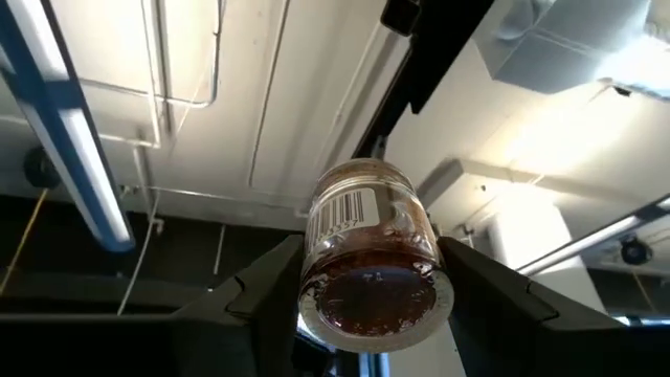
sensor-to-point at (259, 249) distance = 354 cm
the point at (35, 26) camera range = 93 cm
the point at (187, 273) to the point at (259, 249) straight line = 71 cm
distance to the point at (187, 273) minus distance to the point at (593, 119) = 72 cm
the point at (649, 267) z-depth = 466 cm
